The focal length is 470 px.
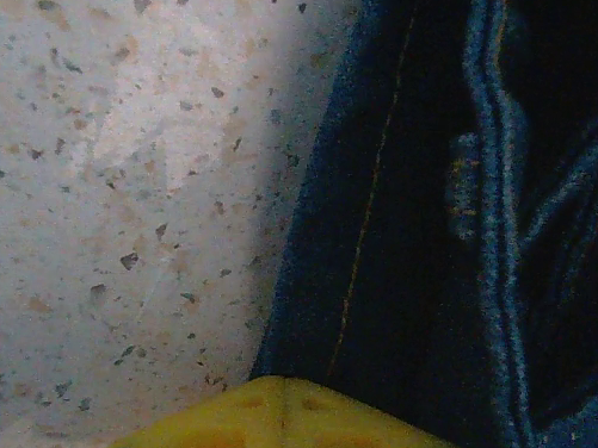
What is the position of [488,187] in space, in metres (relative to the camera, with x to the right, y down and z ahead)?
(0.028, -0.005, 0.070)

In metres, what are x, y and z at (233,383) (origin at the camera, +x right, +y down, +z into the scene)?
(-0.014, 0.033, 0.094)

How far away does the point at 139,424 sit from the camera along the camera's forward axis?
0.281 ft

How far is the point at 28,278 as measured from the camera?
6.8 centimetres

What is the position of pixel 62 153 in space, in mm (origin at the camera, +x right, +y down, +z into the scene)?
(-34, -10, 65)

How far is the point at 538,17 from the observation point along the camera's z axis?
8.4cm

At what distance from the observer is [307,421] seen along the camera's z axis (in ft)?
0.235

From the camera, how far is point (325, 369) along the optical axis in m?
0.090

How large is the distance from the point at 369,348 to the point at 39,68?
0.236 feet

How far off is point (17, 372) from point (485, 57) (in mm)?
88

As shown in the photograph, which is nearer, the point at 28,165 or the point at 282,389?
the point at 28,165

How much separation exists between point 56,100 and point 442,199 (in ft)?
0.203

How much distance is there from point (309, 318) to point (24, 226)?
0.051 m

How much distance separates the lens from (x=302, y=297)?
3.41 inches

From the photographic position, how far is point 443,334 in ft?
0.261

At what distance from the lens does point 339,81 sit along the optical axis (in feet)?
0.268

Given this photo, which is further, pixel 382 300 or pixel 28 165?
pixel 382 300

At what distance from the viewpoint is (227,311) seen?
0.088 meters

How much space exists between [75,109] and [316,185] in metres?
0.041
